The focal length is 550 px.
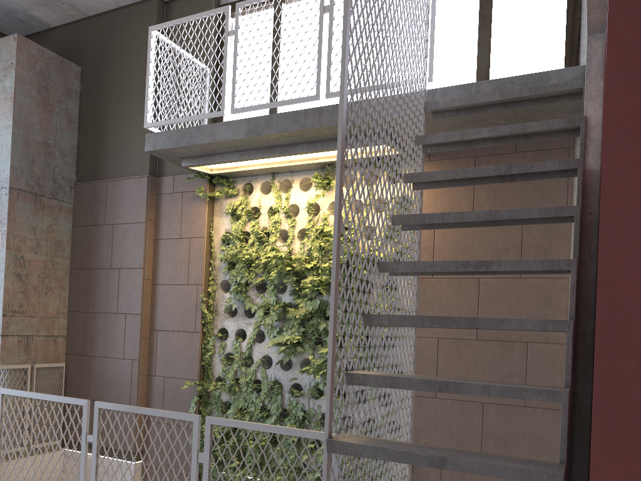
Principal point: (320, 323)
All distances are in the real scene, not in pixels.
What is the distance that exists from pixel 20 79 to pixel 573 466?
639 cm

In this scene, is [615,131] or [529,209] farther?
[529,209]

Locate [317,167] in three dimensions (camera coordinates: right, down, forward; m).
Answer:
(-0.03, -1.50, 5.29)

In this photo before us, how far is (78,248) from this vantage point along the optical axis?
21.2ft

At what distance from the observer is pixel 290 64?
5.57m

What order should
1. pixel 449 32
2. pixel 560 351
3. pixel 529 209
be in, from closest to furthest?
pixel 529 209, pixel 560 351, pixel 449 32

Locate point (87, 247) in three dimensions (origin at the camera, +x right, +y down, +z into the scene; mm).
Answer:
(-2703, -878, 6380)

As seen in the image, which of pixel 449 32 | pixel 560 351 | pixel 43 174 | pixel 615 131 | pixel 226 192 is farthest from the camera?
pixel 43 174

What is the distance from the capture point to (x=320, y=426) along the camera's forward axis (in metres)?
5.26

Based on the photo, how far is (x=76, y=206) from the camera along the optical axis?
21.3 feet

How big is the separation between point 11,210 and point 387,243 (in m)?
4.60

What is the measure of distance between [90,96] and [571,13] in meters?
5.15

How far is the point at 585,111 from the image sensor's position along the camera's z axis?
3082 millimetres

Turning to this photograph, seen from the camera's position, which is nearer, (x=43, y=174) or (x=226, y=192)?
(x=226, y=192)

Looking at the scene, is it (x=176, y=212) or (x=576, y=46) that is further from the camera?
(x=176, y=212)

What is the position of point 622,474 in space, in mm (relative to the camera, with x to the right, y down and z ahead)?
(717, 359, 1303)

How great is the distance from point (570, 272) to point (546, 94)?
4.62 feet

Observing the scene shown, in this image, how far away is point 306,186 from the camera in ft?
18.3

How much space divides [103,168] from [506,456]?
5.70 meters

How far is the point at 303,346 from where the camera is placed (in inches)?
208

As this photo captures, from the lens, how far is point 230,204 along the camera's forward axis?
5.71 meters

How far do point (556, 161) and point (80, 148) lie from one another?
5572 mm

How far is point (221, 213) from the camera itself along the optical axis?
586 cm
